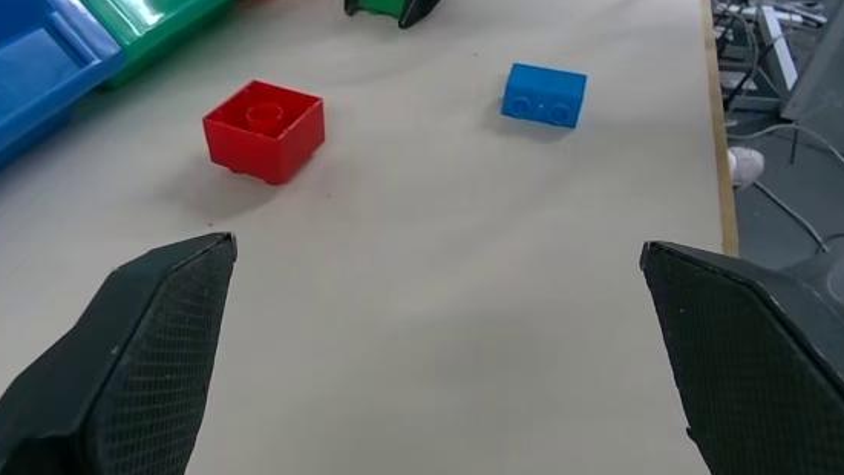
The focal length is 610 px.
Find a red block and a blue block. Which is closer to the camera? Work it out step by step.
Red block: pixel (264, 132), depth ≈ 21.0 cm
Blue block: pixel (546, 95), depth ≈ 23.9 cm
Comparison: 21.0 < 23.9
Closer to the camera: red block
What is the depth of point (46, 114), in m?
0.20
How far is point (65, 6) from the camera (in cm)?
21.2
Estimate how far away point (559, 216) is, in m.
0.20
